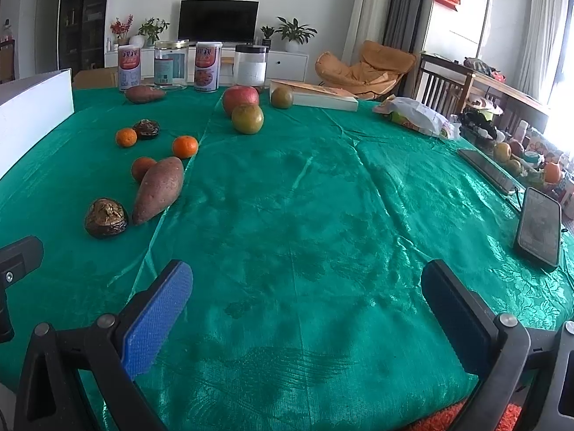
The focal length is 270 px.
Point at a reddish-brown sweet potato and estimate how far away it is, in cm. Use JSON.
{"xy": [160, 187], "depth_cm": 22.4}
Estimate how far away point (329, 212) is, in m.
0.28
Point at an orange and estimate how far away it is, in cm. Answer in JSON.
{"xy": [185, 147], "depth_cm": 31.7}
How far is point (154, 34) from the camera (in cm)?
235.5
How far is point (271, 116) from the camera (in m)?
0.51
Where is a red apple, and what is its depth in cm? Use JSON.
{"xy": [236, 95], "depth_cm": 44.1}
